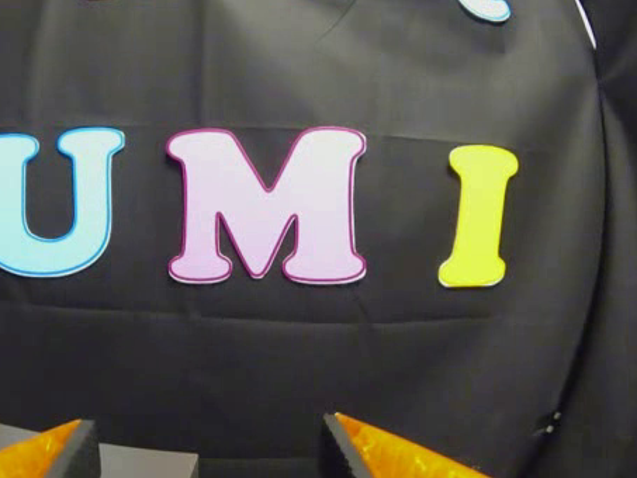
Find the depth of the surface at x=322, y=92. A rough figure will do.
~72cm
Find the depth of the surface at x=530, y=363. A rough figure will do.
~84cm
Find the depth of the surface at x=258, y=106. A rough figure will do.
~70cm
Find the depth of the surface at x=151, y=257. A rough figure will do.
~69cm
Find the depth of the surface at x=259, y=82. A rough figure will do.
~69cm
